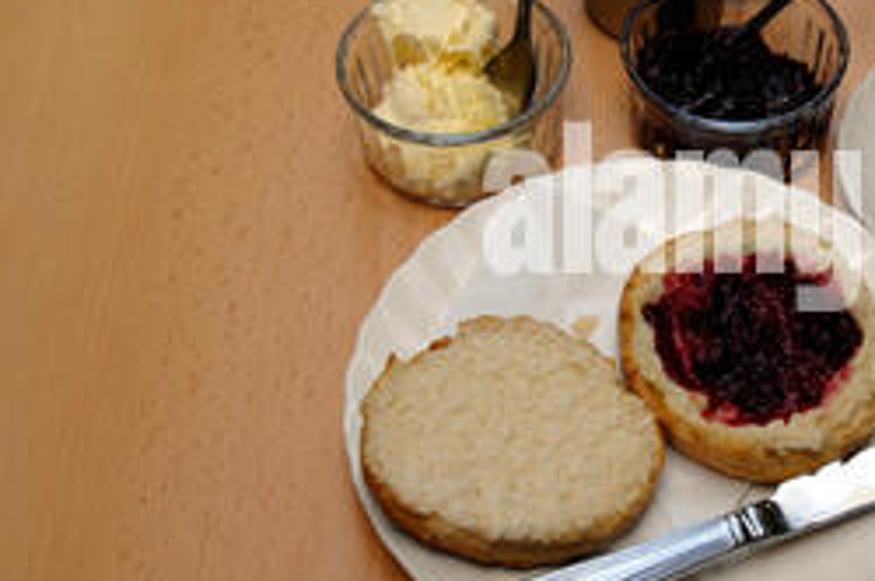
Range to the scone located at [509, 446]? Measure in cm. A rough figure will do. Write numbers in words. Fifty-three centimetres
Work out how far the point at [68, 176] is from the camera's viewpoint. Measure in cm. A rough figure will do. Write numbers in words. Sixty-one centimetres
Find the depth of the white plate located at [684, 488]. Measure in cm. A rough figure will do. Write numbers in words. Fifty-four centimetres
In this picture, how far from the camera is the point at [411, 502]? Measure in cm. A rough figure will do. Write numbers in words. Fifty-one centimetres
how far away is the butter knife located at [761, 523] from the camera in this shot
Measure in cm. A rough figure will do. Write numbers in words. Fifty-two centimetres
